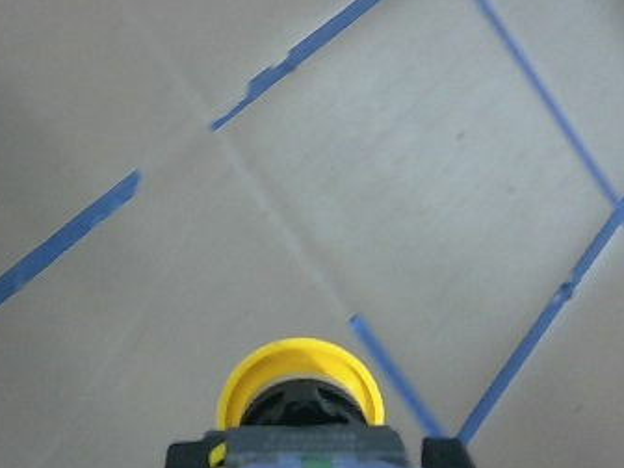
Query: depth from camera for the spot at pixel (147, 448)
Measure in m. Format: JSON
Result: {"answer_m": 0.424}
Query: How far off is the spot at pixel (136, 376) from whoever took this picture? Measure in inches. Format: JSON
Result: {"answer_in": 16.8}
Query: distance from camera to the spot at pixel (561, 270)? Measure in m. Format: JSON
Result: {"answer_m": 0.610}
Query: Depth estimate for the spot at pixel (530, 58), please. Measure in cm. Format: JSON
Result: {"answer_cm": 63.4}
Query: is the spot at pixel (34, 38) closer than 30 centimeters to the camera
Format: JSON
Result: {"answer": false}
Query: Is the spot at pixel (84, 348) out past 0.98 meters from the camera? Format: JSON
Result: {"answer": false}
